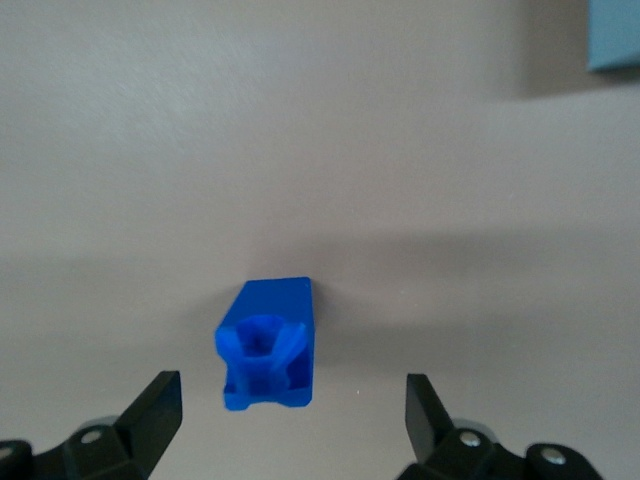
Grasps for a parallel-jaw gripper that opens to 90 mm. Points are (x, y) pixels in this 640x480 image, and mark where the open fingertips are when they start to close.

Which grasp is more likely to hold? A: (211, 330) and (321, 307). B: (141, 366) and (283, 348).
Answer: A

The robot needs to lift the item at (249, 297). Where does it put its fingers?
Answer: [[210, 350], [331, 342]]

